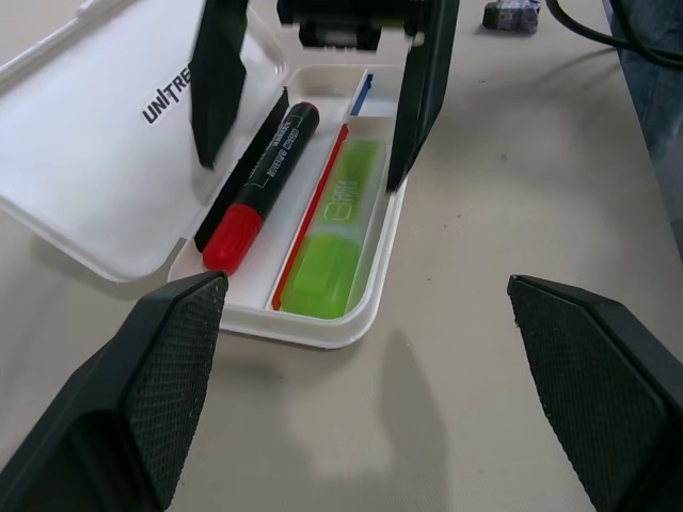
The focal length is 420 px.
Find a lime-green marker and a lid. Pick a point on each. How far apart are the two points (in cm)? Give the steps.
Lime-green marker: at (318, 283), depth ≈ 16.7 cm
Lid: at (102, 175), depth ≈ 16.4 cm
Difference across the image ≈ 9.5 cm
Depth difference = 16.7 − 16.4 = 0.3 cm
Distance = √(difference across the image² + depth difference²) = √(9.5² + 0.3²) = 9.5 cm
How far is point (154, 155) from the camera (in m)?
0.187
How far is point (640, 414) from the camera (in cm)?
6.0
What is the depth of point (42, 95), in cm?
15.4
